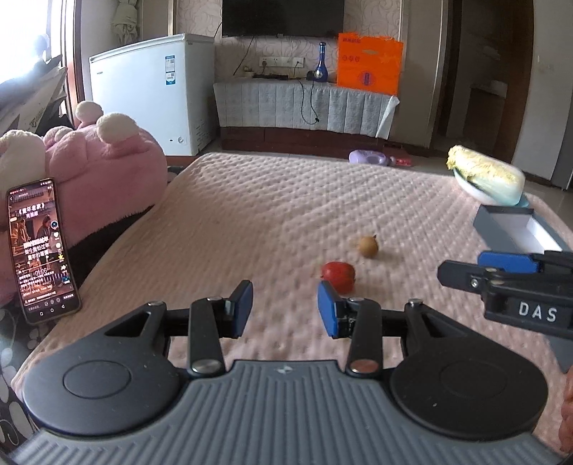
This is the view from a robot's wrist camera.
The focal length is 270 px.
From where the camera stands, is the point at [461, 321] or the point at [463, 49] closer? Reply in plain English. Looking at the point at [461, 321] and the point at [463, 49], what sits nearer the lens is the point at [461, 321].
Depth of the point at [497, 258] from the viewer? Reply in plain English. From the lens, the point at [497, 258] is about 17.0 centimetres away.
What distance separates the point at [446, 165] from the camera? Reply in plain English. In camera coordinates, the point at [446, 165] has a depth of 201.7 centimetres.
How far is the point at [179, 330] from me, looking through this camera? Reply in plain English. Seen from the camera, the point at [179, 330] lies at a depth of 9.2 centimetres.
